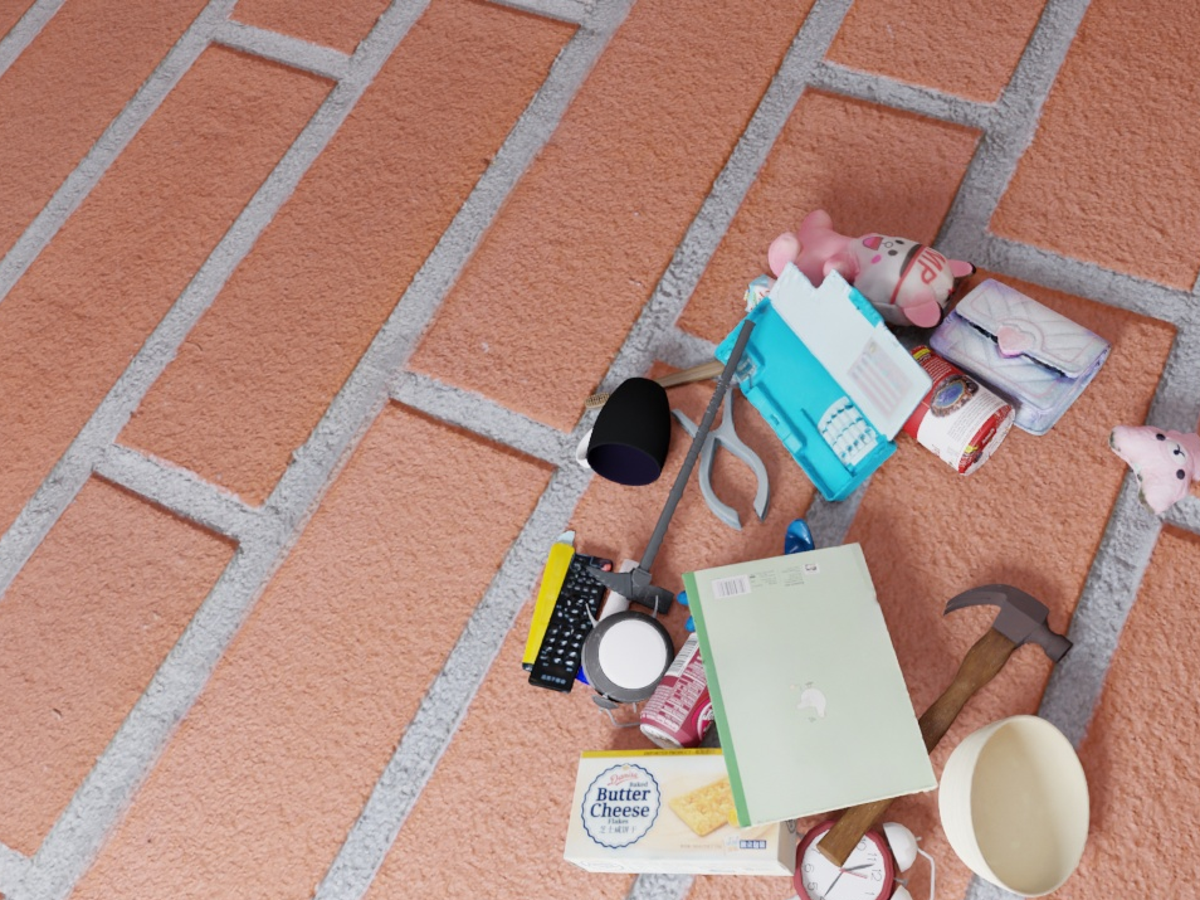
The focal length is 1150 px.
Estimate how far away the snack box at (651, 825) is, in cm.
106.2
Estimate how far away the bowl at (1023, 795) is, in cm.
102.3
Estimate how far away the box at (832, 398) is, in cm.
122.0
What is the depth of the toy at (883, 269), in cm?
128.1
